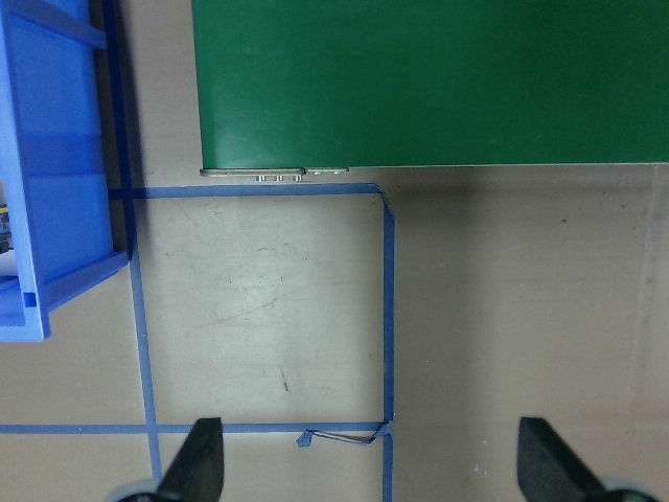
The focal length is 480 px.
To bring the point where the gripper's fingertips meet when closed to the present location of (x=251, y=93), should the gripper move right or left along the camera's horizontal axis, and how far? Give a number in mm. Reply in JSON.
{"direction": "left", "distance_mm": 76}

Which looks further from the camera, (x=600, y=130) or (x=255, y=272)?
(x=255, y=272)

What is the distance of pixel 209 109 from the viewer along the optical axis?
1.187 ft

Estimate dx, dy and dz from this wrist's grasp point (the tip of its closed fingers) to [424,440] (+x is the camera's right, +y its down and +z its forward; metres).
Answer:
(0.077, 0.133, 0.332)

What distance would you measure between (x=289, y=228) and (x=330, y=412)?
0.625 feet

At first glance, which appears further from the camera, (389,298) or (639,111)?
(389,298)

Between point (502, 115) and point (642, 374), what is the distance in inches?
12.07

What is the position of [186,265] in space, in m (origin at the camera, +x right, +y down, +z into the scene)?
(-0.142, 0.011, 0.458)

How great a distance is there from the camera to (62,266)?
36.5cm

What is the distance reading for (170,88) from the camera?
1.392 ft

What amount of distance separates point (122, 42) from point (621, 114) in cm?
40.8

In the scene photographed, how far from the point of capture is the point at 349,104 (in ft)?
1.181

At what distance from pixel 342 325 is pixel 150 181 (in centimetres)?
22.3

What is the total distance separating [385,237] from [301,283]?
0.090 m

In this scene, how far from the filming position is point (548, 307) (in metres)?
0.462

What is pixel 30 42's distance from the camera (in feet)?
1.071

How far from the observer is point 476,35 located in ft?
1.148

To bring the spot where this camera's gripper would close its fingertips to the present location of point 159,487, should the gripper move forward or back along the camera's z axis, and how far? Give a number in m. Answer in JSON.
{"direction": "back", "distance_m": 0.049}

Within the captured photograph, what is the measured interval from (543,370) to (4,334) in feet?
1.496

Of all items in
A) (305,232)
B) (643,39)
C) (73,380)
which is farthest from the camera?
(73,380)

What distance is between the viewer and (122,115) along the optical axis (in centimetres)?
42.9

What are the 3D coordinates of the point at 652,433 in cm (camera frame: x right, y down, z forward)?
(32.0, 18.3, 48.8)

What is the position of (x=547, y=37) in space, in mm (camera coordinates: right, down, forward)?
(152, -156, 350)

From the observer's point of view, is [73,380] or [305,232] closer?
[305,232]

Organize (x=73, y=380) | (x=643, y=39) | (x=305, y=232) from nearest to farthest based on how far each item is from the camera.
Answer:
(x=643, y=39) → (x=305, y=232) → (x=73, y=380)

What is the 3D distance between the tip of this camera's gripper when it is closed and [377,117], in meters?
0.257

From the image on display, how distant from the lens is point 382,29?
0.350 metres
